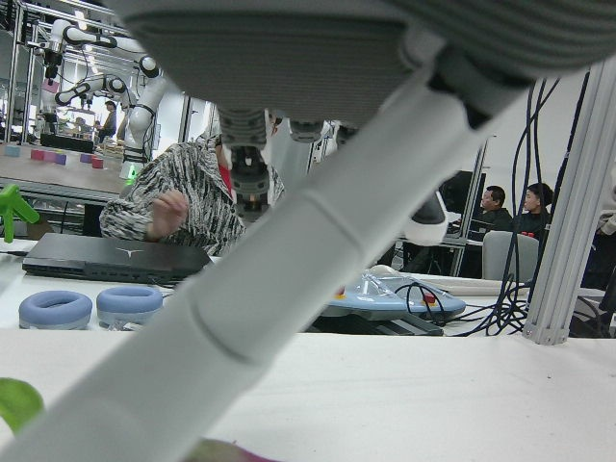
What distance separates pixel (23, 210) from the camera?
93.4 centimetres
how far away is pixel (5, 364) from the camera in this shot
36.9 centimetres
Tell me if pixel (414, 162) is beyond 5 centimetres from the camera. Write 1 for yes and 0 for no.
1
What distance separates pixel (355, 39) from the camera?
9.4 centimetres
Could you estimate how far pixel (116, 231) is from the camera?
120.0 centimetres
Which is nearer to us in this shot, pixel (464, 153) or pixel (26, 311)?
pixel (464, 153)
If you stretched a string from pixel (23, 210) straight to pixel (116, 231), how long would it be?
28.2 centimetres
